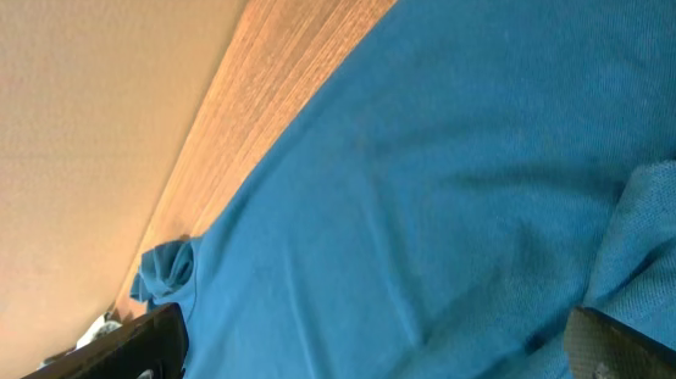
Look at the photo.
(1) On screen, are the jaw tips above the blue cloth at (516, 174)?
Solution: No.
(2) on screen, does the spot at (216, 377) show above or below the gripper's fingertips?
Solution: In the image, the spot at (216, 377) is below the gripper's fingertips.
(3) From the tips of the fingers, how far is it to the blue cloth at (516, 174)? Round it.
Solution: That's about 14 cm.
